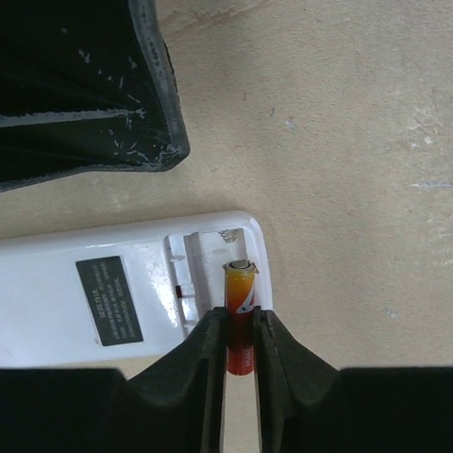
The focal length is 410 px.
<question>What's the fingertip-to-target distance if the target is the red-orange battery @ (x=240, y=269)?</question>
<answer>0.7 inches</answer>
